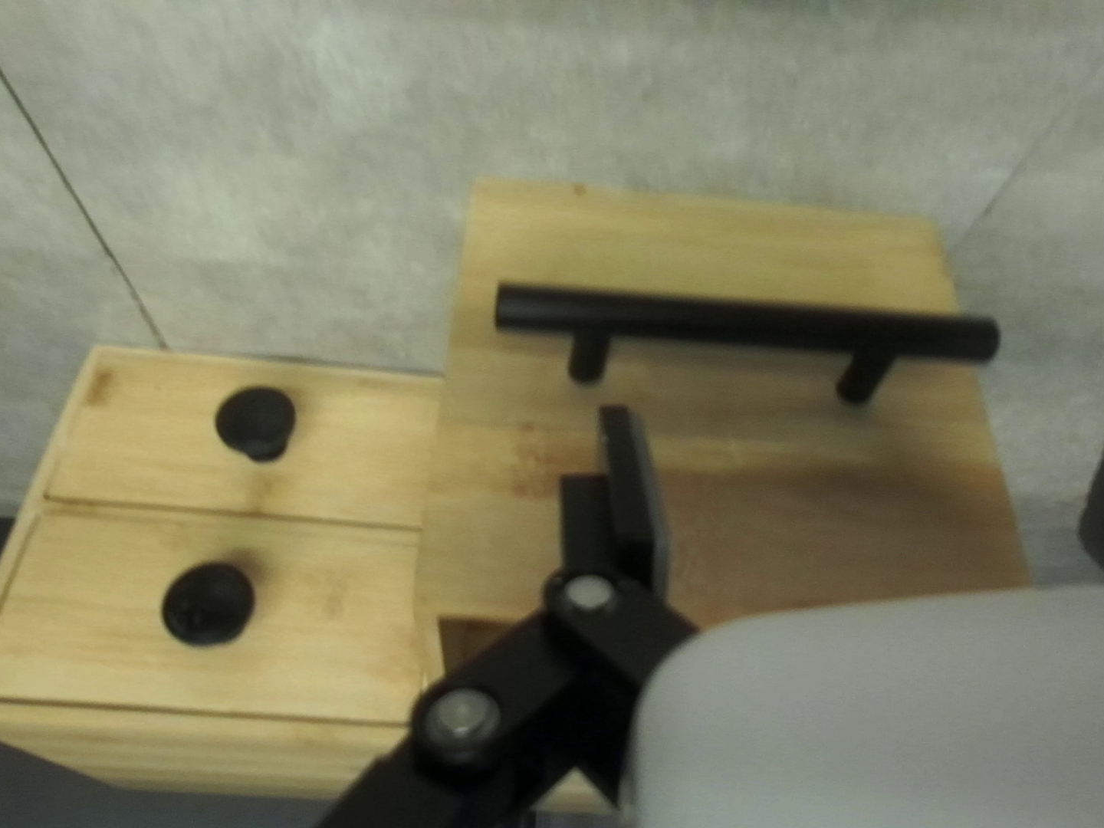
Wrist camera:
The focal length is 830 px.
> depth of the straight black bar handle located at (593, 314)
8.2 in or so.
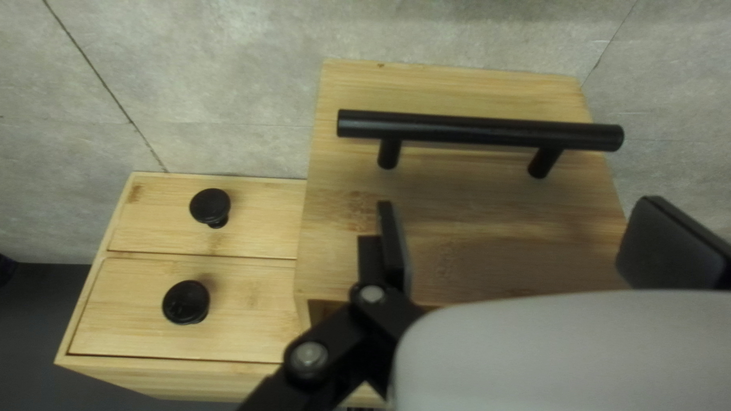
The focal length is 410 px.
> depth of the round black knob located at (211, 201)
12.6 in or so.
